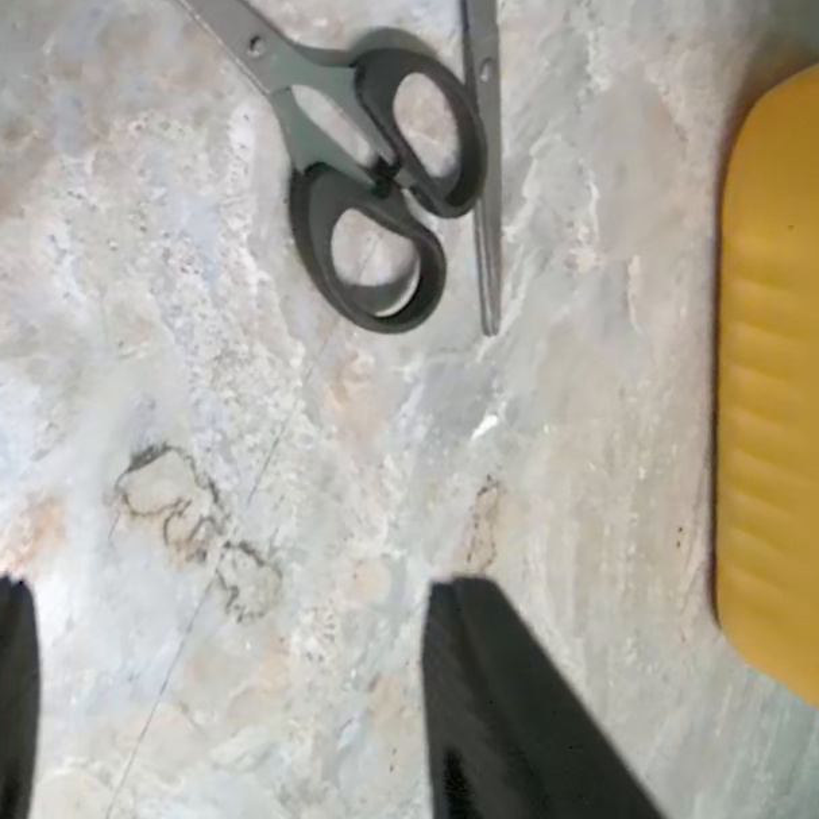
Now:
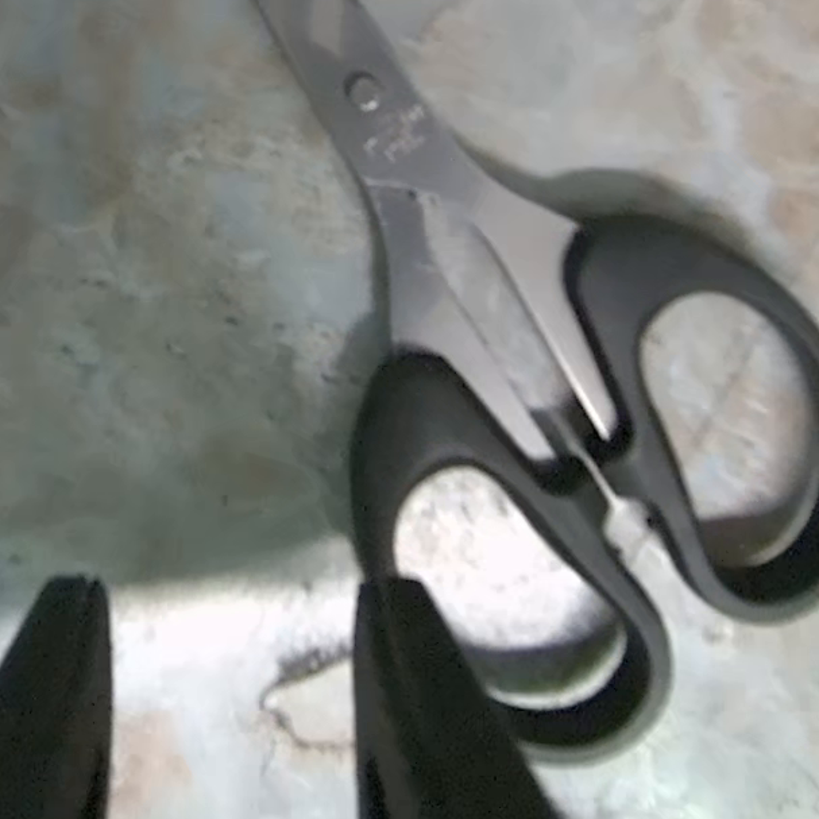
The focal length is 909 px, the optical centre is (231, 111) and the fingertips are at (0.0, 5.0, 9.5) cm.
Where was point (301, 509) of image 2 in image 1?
[158, 352]
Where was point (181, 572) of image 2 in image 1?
[88, 393]
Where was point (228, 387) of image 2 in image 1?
[134, 272]
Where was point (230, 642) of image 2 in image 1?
[107, 443]
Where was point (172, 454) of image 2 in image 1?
[97, 313]
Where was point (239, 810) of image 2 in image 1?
[93, 563]
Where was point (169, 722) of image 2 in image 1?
[64, 500]
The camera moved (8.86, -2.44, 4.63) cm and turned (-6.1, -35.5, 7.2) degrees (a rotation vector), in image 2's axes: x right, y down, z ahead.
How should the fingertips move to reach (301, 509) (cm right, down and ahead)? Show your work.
In image 1: (158, 352)
Lens distortion: small
Without the rotation = (158, 352) rotated by (6.1, 35.5, -7.2) degrees = (800, 248)
Shift in x = 800 - 301 = 499 px
Pixels from centre = 800 - 231 = 569 px
Depth = (focal length * move right - pixels from centre * move ahead) / shift = (909 * 8.86 - 569 * 4.63) / 499 = (8053.74 - 2634.47) / 499 = 5419.27 / 499 = 10.9 cm
Right of the camera ~ 0.8 cm
Down from the camera ~ 4.5 cm
From the fingertips = (right, down, depth) - fingertips = (0.8, 4.5, 10.9) - (0.0, 5.0, 9.5) = (0.8, -0.5, 1.4) cm
Would closing now pinch that exact spot? maybe
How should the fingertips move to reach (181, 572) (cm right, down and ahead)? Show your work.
In image 1: (88, 393)
Lens distortion: small
Without the rotation = (88, 393) rotated by (6.1, 35.5, -7.2) degrees = (716, 291)
Shift in x = 716 - 181 = 535 px
Pixels from centre = 716 - 231 = 485 px
Depth = (focal length * move right - pixels from centre * move ahead) / shift = (909 * 8.86 - 485 * 4.63) / 535 = (8053.74 - 2245.55) / 535 = 5808.19 / 535 = 10.9 cm
Right of the camera ~ -0.6 cm
Down from the camera ~ 5.1 cm
From the fingertips = (right, down, depth) - fingertips = (-0.6, 5.1, 10.9) - (0.0, 5.0, 9.5) = (-0.6, 0.1, 1.4) cm
Would closing now pinch that exact spot? maybe
